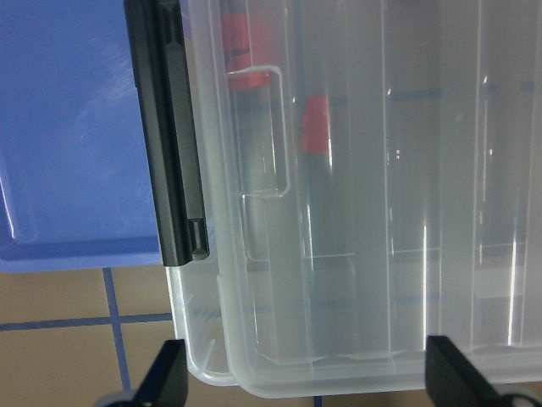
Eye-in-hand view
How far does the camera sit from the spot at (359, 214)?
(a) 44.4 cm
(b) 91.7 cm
(a) 44.4 cm
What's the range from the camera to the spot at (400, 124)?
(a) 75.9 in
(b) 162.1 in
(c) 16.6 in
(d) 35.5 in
(c) 16.6 in
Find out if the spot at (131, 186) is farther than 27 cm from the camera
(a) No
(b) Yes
(b) Yes
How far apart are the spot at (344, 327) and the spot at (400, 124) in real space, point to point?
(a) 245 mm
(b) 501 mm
(a) 245 mm
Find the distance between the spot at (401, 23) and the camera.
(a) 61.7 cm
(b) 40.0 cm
(b) 40.0 cm
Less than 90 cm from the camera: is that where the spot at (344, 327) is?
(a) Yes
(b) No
(a) Yes
